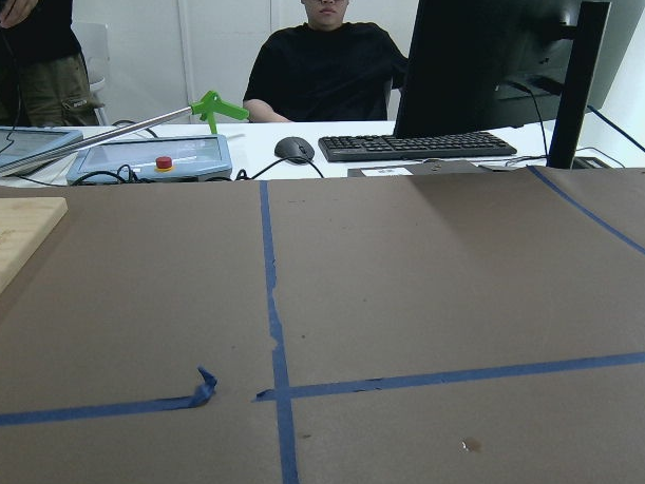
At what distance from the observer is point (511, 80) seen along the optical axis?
78.6cm

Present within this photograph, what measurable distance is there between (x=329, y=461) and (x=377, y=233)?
0.300 metres

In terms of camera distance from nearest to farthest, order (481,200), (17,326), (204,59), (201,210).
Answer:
(17,326)
(201,210)
(481,200)
(204,59)

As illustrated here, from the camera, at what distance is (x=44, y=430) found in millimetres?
302

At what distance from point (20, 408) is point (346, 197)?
424mm

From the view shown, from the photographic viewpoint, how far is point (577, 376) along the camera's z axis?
355mm

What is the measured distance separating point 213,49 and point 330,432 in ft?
7.813

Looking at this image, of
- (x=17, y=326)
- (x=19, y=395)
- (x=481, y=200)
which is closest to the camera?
(x=19, y=395)

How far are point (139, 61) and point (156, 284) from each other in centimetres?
221.6

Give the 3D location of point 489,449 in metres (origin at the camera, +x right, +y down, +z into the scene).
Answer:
(0.102, 0.127, 0.298)

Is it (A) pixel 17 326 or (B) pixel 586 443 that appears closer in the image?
(B) pixel 586 443

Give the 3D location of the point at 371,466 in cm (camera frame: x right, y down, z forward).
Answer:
(2.8, 13.2, 28.6)

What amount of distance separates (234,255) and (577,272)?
343 millimetres

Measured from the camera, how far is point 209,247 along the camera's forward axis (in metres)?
0.510

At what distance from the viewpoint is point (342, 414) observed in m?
0.319

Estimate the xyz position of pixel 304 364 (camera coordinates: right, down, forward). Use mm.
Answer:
(-13, 90, 361)

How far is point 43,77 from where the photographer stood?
1.467 metres

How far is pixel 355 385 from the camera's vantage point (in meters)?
0.342

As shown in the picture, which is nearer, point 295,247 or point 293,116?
point 295,247

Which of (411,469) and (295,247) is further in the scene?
(295,247)

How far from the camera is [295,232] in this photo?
543mm

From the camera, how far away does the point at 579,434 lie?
309 millimetres

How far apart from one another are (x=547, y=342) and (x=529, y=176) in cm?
39.2
